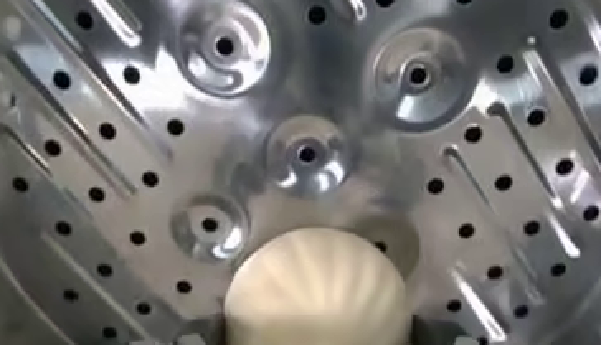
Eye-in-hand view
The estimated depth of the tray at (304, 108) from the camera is 210 mm.
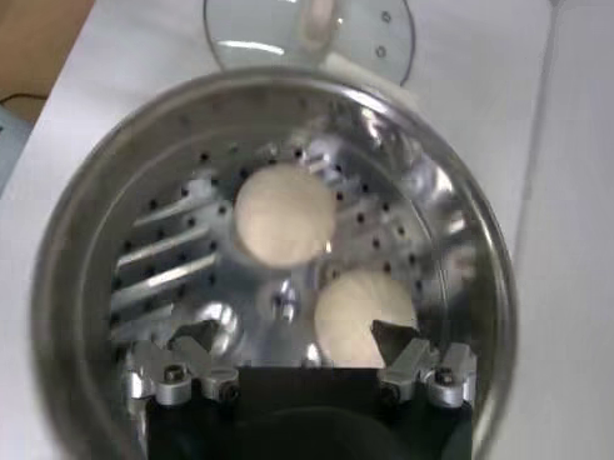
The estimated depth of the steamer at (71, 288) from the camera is 247 mm.
